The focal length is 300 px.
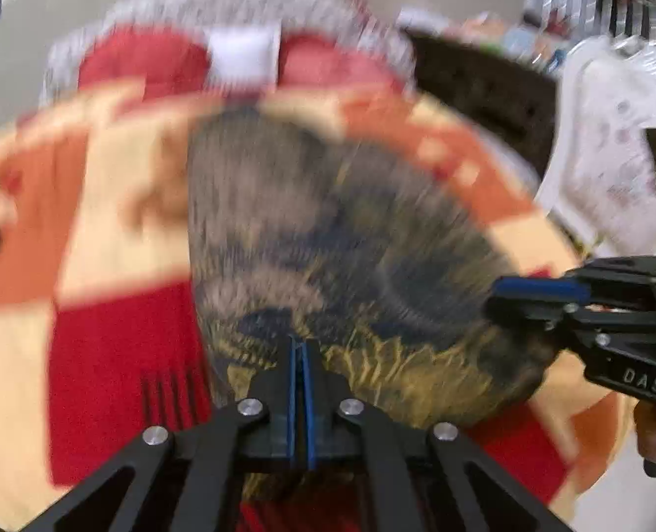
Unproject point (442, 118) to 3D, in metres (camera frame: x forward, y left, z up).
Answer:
(0.541, -0.243, 0.301)

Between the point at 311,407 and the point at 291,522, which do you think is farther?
the point at 291,522

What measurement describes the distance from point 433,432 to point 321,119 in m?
0.363

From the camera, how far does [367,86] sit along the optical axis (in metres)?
0.786

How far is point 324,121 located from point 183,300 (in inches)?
10.94

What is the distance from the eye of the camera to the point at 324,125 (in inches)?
13.36

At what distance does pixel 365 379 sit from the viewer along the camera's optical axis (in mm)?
120

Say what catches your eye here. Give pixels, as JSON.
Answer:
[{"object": "white chair", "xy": [602, 155]}, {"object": "dark patterned garment", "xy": [331, 229]}]

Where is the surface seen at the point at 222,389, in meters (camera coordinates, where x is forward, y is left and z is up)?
(0.112, 0.042, -0.051)

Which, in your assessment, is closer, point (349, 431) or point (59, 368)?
point (349, 431)

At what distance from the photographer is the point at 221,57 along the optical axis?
24.81 inches

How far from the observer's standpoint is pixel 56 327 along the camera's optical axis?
0.141 m

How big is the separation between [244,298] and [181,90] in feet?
1.568

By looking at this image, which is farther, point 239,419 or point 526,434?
point 526,434

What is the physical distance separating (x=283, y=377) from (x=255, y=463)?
0.105ft

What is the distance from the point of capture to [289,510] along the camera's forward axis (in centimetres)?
10.5

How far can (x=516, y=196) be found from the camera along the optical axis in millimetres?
418

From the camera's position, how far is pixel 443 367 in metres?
0.129
